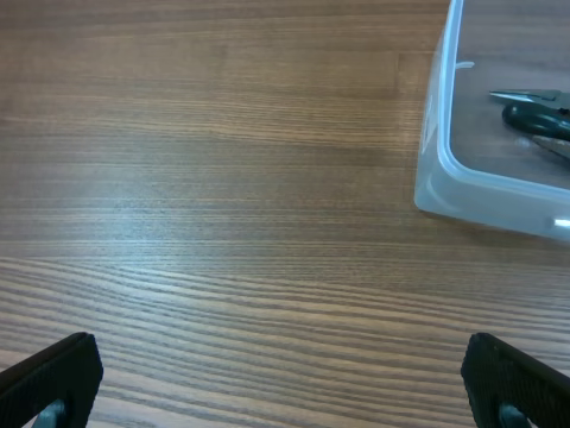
<question>How much farther away does point <242, 152> sit than the container near <438, 156>?</question>
<answer>Around 110 mm, I think.</answer>
<question>Does the camera see point <184, 275> at a greater distance than point <277, 65>? (Y/N)</question>
<answer>N.</answer>
<question>Let me know the depth of point <97, 285>.</question>
<answer>307 mm.</answer>
<question>distance camera point <407, 180></question>
<answer>Maybe 322 mm.</answer>
